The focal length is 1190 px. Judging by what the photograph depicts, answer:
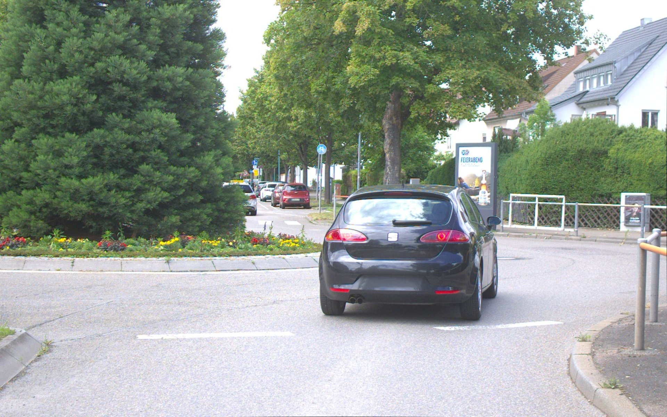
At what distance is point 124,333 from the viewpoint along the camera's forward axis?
11.4m

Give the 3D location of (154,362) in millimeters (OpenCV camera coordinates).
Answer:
(-1477, 1317, 9946)

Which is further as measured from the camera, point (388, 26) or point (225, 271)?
point (388, 26)

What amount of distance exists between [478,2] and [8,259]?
1075 inches

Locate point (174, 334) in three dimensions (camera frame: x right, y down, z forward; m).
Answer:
(-1.50, 1.24, 11.41)

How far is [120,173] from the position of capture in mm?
22187

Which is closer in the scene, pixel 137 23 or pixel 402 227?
pixel 402 227

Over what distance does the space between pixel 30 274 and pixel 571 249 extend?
13931 mm

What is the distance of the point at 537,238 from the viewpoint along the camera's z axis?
32.6 m

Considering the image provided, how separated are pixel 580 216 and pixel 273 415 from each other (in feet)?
98.3

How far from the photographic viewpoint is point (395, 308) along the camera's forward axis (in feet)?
39.3

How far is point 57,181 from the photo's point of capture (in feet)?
72.0

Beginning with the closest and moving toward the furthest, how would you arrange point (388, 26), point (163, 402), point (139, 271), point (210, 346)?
point (163, 402) → point (210, 346) → point (139, 271) → point (388, 26)

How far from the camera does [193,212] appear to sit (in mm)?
22723

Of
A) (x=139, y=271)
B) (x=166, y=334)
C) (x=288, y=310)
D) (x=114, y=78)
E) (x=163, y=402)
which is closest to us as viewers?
(x=163, y=402)

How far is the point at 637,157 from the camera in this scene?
35.1m

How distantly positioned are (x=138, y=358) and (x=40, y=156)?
1281 centimetres

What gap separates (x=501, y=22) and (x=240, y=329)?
36.5 metres

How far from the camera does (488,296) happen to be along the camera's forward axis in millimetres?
12253

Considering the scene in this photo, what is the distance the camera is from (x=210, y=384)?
886 centimetres

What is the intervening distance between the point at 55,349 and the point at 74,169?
11800 millimetres

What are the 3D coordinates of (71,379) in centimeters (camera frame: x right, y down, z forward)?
(-198, 133, 906)
